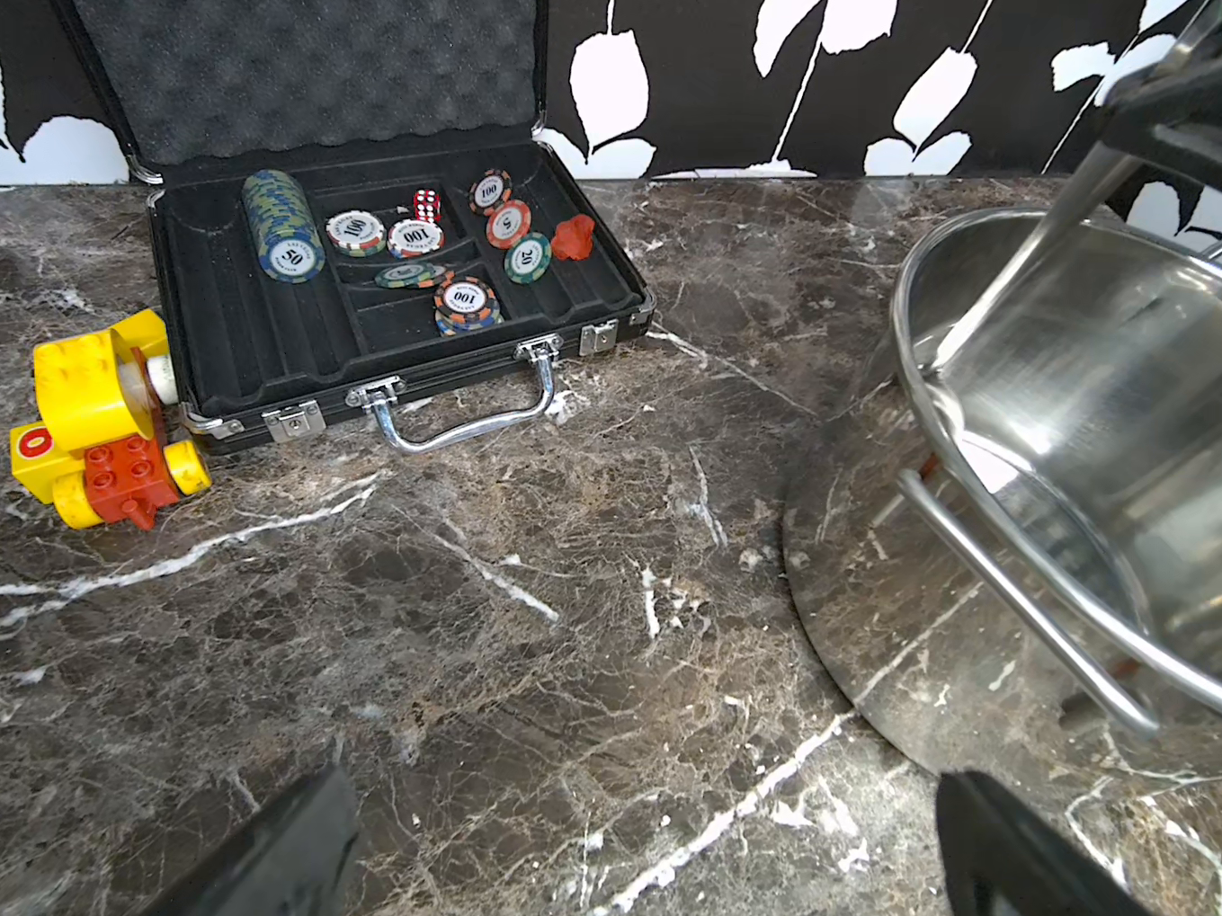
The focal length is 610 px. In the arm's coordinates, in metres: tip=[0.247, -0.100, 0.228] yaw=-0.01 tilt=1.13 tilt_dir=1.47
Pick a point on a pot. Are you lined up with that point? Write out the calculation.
Pot: at (866, 584)
Where the gripper would land if lowered vertically: (558, 896)
Error right in the picture ≈ 0.126 m
Error up in the picture ≈ 0.105 m
Picture right, in the arm's axes = (cos(yaw), sin(yaw)) = (cos(-0.01), sin(-0.01)) = (1.000, -0.010)
Picture up, in the arm's axes = (-sin(yaw), cos(yaw)) = (0.010, 1.000)
Move = error right × picture right + error up × picture up = 0.126 × (1.000, -0.010) + 0.105 × (0.010, 1.000) = (0.127, 0.104) m
Goal = tip + move = (0.247, -0.100) + (0.127, 0.104) = (0.374, 0.004) m
Length of the move = √(0.127² + 0.104²) = 0.164 m
Lined up (within 0.02 m)? 0.164 ≥ 0.02, so no
